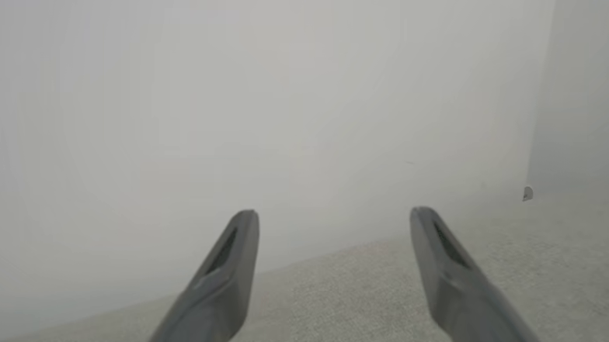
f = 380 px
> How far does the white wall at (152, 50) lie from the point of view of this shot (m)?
About 0.366 m.
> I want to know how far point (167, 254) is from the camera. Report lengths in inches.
About 17.6 in.
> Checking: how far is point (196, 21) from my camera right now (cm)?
About 37.1 cm.
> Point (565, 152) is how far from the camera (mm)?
About 669 mm.
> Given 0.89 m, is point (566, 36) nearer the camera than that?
Yep.
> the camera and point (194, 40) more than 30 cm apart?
Yep.
